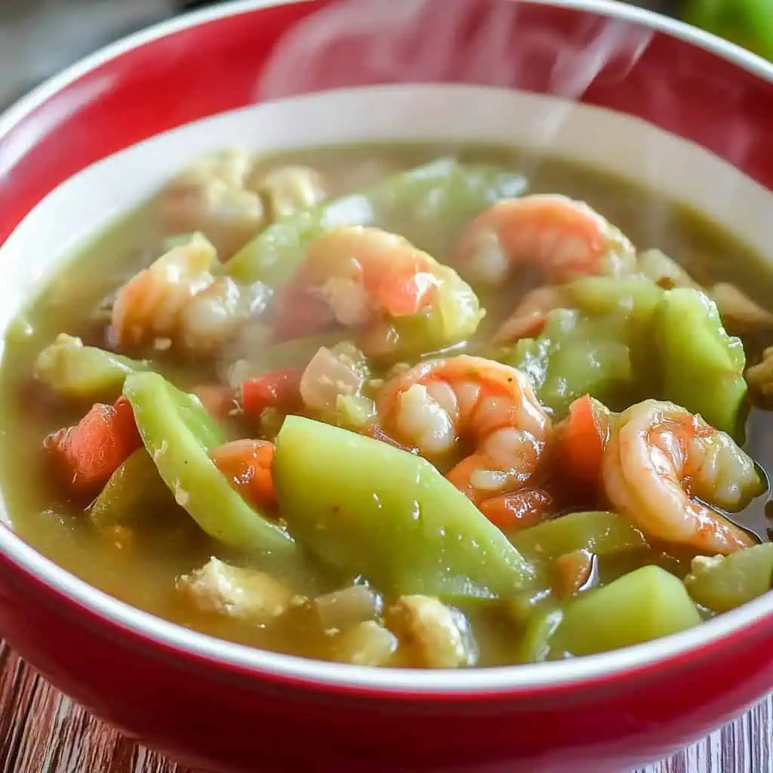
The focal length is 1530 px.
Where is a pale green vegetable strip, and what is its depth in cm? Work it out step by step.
Pixel: (388, 210)
Endpoints: (226, 265), (522, 177)
Apparent size = √((522 − 226)² + (265 − 177)²) = 309 px
Actual size ≈ 6.7 cm
Distance from the camera = focal length × actual size ÷ apparent size = 1530 × 6.7 ÷ 309 = 33.2 cm
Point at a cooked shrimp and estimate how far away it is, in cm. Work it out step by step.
Pixel: (377, 292)
Endpoints: (291, 281), (478, 308)
Apparent size = √((478 − 291)² + (308 − 281)²) = 189 px
Actual size ≈ 3.7 cm
Distance from the camera = focal length × actual size ÷ apparent size = 1530 × 3.7 ÷ 189 = 30.0 cm
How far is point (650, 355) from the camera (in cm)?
29.2
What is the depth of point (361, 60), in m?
0.353
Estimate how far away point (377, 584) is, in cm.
25.7
